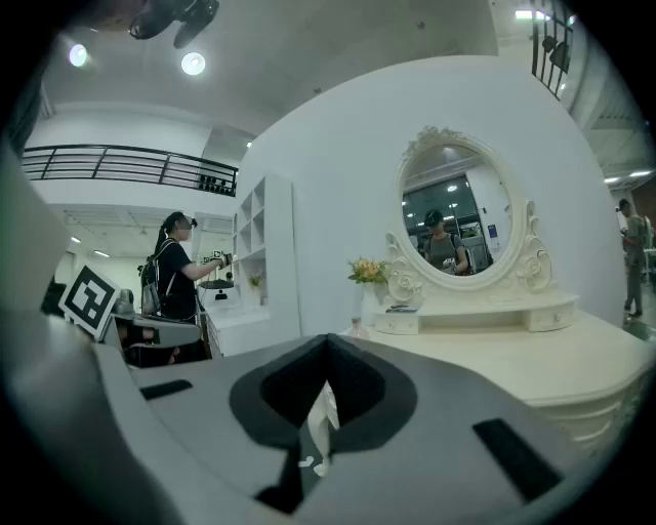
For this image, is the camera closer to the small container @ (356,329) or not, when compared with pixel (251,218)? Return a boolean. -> true
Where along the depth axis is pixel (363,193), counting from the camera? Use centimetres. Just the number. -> 79.2
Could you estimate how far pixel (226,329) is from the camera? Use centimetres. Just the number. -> 77.9
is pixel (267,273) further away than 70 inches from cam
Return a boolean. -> false
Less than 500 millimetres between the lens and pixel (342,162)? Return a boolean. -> false
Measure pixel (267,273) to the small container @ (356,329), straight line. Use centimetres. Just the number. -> 77.1
